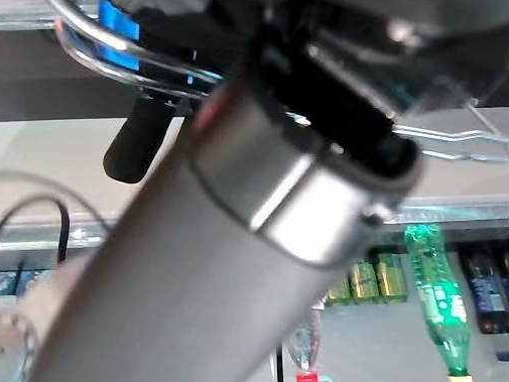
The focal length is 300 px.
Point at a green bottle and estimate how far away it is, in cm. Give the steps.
Location: (363, 278)
Edge pixels: (351, 285), (377, 280)
Size in pixels = √((377 − 351)² + (285 − 280)²) = 26 px
True size ≈ 5.7 cm
Distance from the camera = focal length × true size ÷ size in pixels = 300 × 5.7 ÷ 26 = 65.8 cm
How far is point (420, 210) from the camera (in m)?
0.468
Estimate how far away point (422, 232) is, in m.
0.483
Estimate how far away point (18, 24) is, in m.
0.548
